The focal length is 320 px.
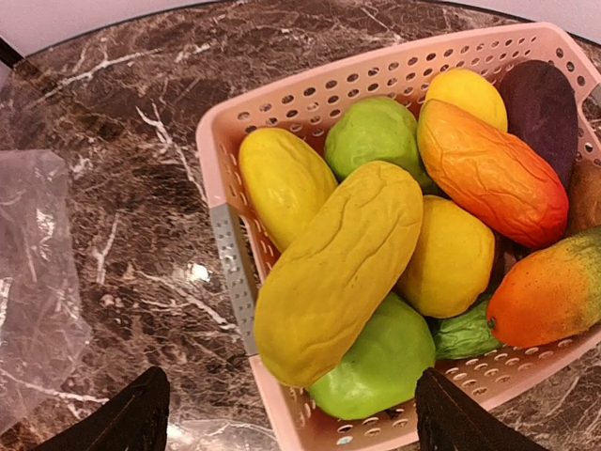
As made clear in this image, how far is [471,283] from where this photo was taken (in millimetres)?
148

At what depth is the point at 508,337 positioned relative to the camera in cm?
13.2

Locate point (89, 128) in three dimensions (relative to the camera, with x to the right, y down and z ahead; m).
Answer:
(-0.242, -0.117, 0.321)

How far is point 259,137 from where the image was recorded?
0.185 meters

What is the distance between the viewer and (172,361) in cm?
23.5

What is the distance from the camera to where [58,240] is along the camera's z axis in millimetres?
289

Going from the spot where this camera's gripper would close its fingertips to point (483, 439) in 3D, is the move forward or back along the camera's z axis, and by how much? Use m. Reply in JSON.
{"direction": "back", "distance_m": 0.041}

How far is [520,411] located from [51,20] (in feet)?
2.679

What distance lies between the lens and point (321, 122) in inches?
8.79

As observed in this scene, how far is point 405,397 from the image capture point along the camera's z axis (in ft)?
0.455

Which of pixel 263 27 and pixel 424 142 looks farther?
pixel 263 27

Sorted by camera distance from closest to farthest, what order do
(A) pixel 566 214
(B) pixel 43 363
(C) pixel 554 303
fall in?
(C) pixel 554 303
(A) pixel 566 214
(B) pixel 43 363

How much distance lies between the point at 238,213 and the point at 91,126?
0.279 m

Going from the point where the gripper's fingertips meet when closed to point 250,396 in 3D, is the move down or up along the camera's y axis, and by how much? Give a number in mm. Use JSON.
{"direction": "down", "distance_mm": 76}

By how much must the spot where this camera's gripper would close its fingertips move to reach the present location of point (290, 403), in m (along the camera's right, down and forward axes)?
(-0.001, 0.034, 0.047)

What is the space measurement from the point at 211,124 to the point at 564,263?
0.208 meters

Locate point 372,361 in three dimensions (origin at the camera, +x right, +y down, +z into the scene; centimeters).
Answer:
(3.8, 6.3, 13.8)

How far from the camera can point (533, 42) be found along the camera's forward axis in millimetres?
174

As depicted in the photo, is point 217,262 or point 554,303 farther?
point 217,262

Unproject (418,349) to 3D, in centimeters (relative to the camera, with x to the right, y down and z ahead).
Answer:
(6.3, 6.1, 14.5)

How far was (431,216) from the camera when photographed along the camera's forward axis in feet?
0.526

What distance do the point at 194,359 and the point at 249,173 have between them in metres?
0.154

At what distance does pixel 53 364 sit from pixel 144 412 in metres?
0.290

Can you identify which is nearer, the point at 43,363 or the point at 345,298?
the point at 345,298

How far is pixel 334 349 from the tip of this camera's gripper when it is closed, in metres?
0.032

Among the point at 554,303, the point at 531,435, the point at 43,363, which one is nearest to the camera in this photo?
the point at 554,303

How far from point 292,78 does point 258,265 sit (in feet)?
0.368
